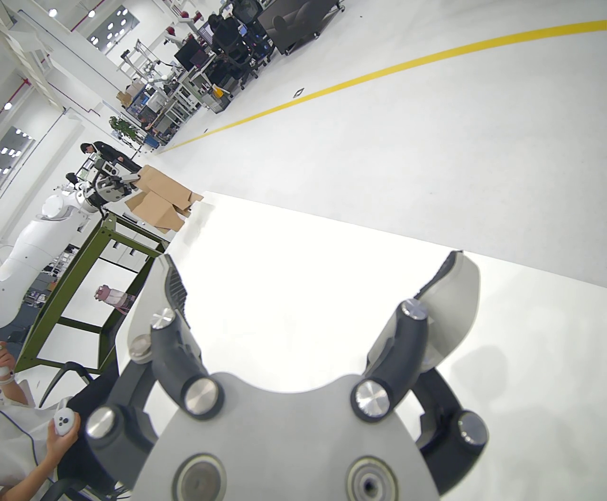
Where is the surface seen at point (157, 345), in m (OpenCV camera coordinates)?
(-0.046, 0.035, 0.069)

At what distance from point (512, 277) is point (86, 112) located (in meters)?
7.199

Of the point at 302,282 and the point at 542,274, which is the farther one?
the point at 302,282

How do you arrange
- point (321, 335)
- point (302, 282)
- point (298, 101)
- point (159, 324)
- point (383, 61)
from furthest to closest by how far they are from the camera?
point (298, 101), point (383, 61), point (302, 282), point (321, 335), point (159, 324)

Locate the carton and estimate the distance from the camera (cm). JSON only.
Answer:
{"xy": [158, 196], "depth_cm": 63.4}

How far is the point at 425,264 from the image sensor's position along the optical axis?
0.823 feet

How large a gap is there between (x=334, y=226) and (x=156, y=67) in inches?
222.26

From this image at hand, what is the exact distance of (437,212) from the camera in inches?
35.58

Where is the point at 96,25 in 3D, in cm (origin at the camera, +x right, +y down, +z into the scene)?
(-447.1, -459.4, 432.2)

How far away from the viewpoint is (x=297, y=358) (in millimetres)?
294

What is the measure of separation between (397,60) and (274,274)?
197.2 cm

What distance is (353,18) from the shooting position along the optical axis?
8.139 ft

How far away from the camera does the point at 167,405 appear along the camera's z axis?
41.2 cm

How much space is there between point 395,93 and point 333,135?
18.67 inches

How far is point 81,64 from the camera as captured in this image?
152.14 inches

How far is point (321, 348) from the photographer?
281 mm

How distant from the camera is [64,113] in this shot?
4.459 metres

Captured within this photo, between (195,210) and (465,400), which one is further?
(195,210)
